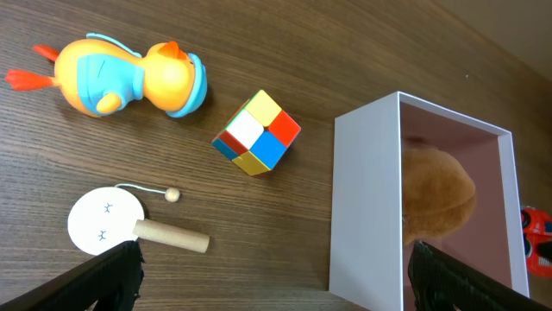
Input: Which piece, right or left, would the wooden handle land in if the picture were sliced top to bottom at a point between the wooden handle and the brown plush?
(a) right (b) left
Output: (b) left
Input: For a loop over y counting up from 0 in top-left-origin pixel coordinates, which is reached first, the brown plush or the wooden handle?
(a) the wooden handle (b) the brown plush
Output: (b) the brown plush
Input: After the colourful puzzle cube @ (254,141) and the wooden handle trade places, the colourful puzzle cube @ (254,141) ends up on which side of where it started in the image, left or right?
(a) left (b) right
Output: (a) left
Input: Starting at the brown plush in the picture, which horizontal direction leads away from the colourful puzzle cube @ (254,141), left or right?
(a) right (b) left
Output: (a) right
